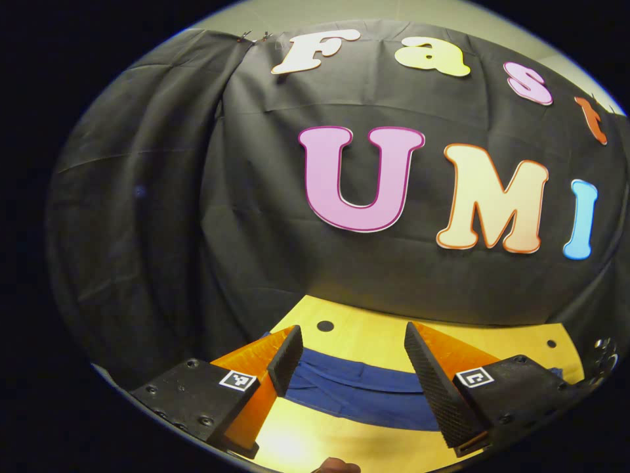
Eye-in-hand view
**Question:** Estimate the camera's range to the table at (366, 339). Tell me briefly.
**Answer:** Maybe 19.9 inches.

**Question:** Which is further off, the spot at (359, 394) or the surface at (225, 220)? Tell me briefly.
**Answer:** I'd go with the surface at (225, 220).

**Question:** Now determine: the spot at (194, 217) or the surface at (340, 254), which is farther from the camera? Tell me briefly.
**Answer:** Looks like the spot at (194, 217).

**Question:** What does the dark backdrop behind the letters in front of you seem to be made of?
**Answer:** It seems to be made of fabric, hanging in folds like a curtain.

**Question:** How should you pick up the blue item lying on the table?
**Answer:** Pinch a fold of it gently between your fingers and lift slowly so it doesn't slip or snag.

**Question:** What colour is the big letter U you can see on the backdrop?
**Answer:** The letter U is light purple with a darker purple outline.

